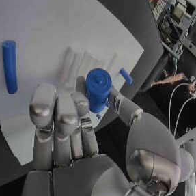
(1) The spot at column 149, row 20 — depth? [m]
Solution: about 0.19 metres
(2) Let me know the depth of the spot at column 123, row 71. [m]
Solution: about 0.24 metres
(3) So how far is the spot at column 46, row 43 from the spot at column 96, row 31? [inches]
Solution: about 3 inches
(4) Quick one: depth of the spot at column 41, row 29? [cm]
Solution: about 8 centimetres
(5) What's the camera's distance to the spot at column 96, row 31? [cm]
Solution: about 13 centimetres
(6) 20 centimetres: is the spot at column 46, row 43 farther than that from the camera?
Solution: no
